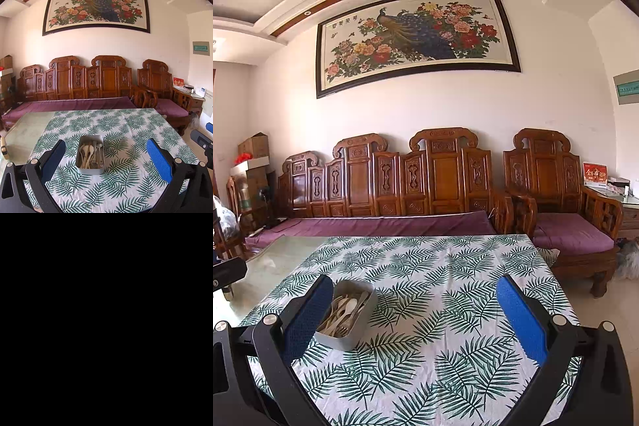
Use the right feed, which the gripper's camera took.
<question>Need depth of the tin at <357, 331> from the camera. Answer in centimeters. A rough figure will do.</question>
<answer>38 cm</answer>
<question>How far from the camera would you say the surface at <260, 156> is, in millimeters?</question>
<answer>1605 mm</answer>
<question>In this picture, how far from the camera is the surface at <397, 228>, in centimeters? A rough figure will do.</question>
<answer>127 cm</answer>
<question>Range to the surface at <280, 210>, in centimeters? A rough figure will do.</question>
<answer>175 cm</answer>
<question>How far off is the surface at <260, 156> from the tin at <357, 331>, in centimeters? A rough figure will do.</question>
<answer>225 cm</answer>
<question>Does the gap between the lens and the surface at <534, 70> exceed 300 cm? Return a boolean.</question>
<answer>false</answer>
